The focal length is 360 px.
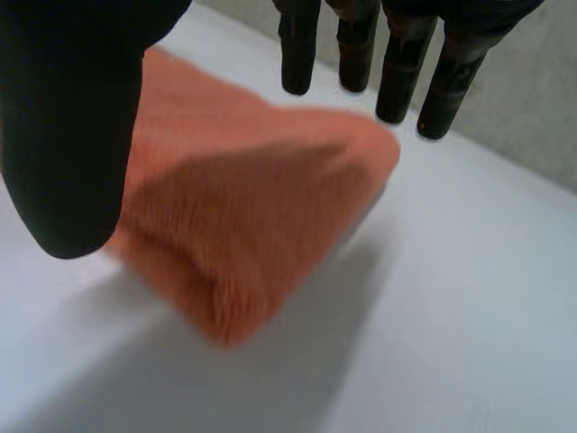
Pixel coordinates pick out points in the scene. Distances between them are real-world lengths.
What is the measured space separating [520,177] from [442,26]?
10.67 inches

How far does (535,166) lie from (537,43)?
0.184 m

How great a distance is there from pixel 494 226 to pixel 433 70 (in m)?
0.301

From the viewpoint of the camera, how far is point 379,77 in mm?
638

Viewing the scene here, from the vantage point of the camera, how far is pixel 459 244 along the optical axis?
0.397 metres

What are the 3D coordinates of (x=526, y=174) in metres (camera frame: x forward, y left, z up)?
(0.559, -0.382, 0.062)

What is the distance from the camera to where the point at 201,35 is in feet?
2.059

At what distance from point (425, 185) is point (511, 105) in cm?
24.2

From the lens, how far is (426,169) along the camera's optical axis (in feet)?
1.605

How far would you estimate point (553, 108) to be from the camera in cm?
53.3

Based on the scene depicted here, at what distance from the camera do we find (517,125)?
56.2 centimetres

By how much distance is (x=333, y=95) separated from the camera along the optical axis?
575 mm

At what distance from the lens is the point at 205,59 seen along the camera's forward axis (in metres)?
0.569

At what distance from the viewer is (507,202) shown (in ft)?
1.583

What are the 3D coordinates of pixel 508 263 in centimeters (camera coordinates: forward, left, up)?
(39.6, -25.1, -5.7)

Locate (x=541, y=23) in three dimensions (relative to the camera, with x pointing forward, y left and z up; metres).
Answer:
(0.507, -0.369, 0.274)
